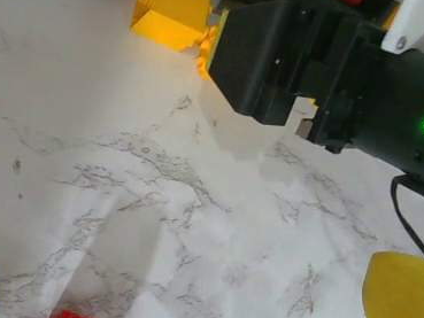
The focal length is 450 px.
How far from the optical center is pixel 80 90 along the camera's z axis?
26.1 cm

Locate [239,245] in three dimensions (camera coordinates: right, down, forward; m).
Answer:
(0.018, 0.058, 0.309)

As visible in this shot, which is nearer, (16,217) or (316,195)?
(16,217)

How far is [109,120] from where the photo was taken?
0.884 ft

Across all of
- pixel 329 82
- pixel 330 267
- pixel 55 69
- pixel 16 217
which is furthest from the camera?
pixel 330 267

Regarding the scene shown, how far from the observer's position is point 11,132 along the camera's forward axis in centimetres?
23.6

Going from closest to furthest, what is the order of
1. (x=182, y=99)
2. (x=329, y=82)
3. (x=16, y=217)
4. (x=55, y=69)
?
(x=329, y=82) → (x=16, y=217) → (x=55, y=69) → (x=182, y=99)

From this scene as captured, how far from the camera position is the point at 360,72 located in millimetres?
212

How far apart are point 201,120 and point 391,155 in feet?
0.427

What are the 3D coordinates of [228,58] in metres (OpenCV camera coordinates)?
(0.008, -0.053, 0.237)

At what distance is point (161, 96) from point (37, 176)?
9.6 cm

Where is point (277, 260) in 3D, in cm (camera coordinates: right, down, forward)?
(4.5, 7.1, 32.5)

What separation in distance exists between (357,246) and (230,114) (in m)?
0.153

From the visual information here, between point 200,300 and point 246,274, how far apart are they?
0.039 metres

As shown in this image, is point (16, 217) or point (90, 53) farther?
point (90, 53)

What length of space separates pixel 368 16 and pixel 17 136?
274 millimetres

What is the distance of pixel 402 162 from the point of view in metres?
0.213

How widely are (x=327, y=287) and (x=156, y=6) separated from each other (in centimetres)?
23.6

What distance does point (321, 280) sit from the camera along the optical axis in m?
0.346

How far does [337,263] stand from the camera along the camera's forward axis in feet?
1.172

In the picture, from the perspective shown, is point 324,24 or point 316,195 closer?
point 324,24

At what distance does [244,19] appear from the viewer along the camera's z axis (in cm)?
22.9

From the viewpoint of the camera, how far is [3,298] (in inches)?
8.80
